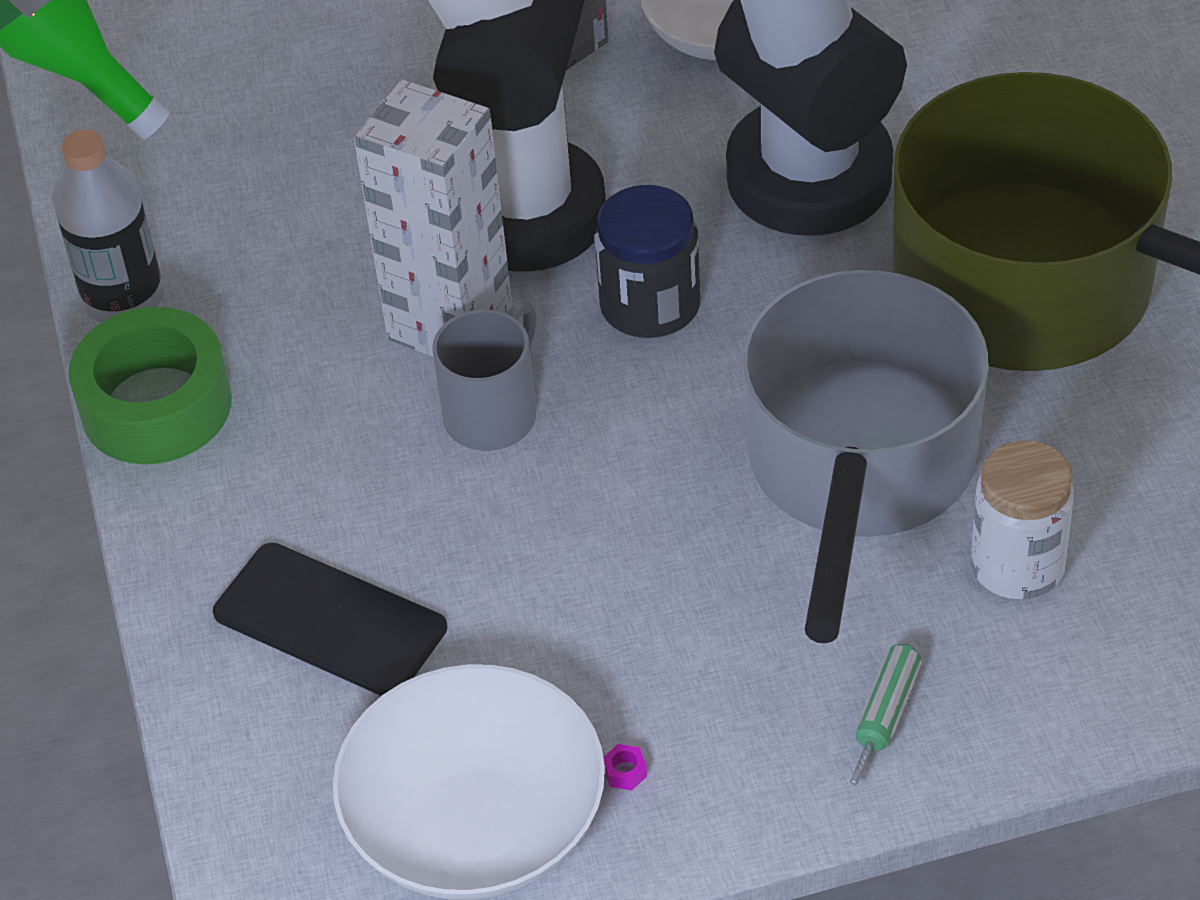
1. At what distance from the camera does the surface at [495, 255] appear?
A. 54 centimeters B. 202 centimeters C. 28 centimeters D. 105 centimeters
B.
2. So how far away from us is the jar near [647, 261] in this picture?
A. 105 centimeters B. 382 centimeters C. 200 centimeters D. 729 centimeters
C.
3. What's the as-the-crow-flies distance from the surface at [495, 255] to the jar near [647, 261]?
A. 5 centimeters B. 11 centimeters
B.
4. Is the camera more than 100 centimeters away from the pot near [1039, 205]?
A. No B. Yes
B.
